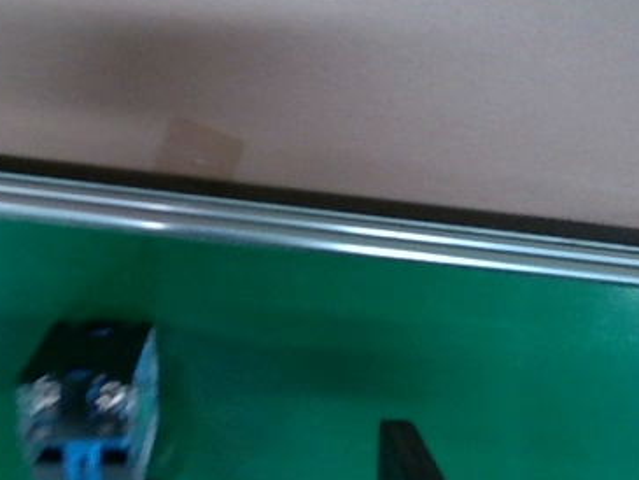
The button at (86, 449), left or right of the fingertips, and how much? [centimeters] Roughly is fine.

The arm's lateral step to align the jaws with the button at (86, 449) is 3 centimeters left.

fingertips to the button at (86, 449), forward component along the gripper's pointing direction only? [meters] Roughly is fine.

The forward distance from the fingertips along the gripper's axis to the button at (86, 449) is 0.01 meters.

